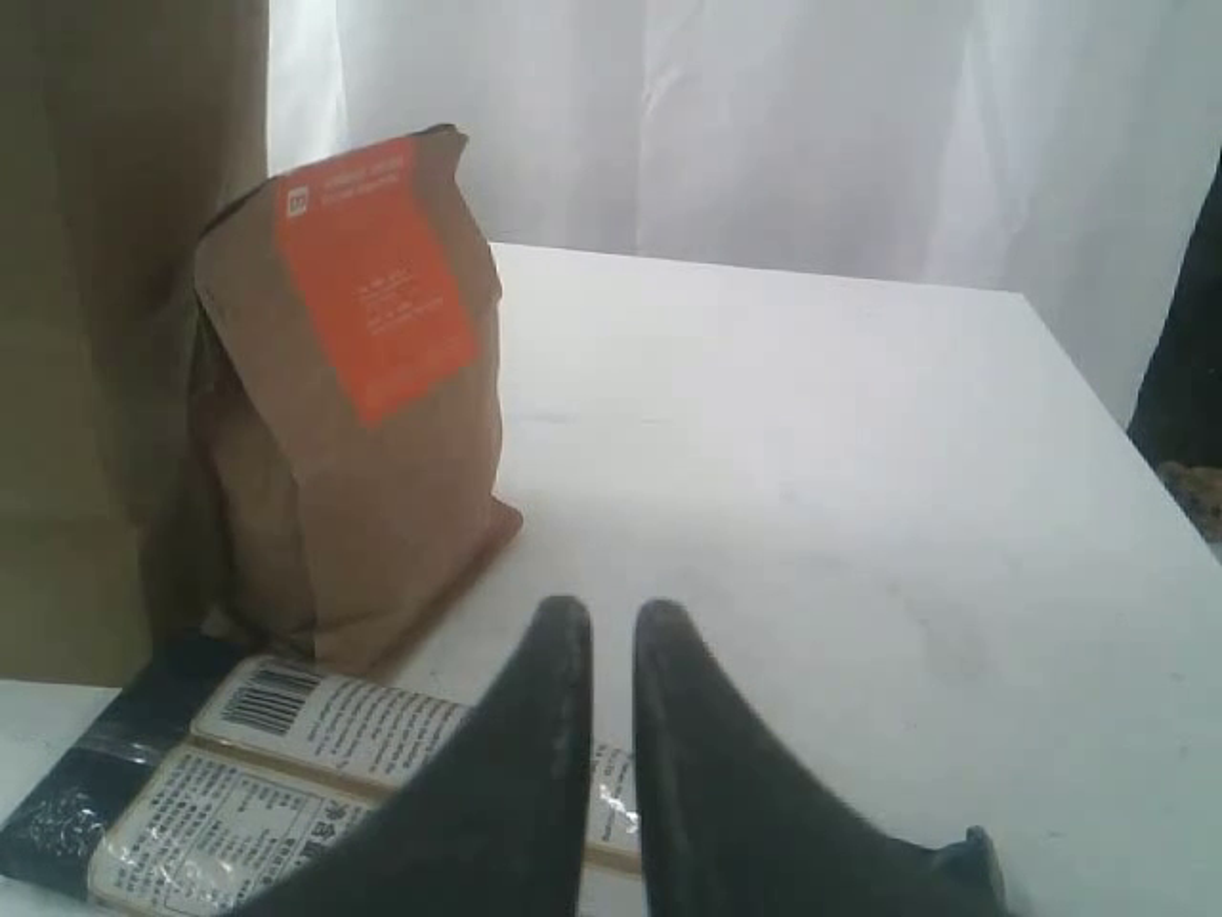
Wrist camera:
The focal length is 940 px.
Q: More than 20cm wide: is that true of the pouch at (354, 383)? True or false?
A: false
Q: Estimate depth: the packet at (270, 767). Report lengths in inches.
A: around 11.5in
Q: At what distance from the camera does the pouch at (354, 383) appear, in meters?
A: around 0.313m
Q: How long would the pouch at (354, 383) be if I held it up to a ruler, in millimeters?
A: around 182mm
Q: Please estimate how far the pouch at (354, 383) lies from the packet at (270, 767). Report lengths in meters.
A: around 0.123m
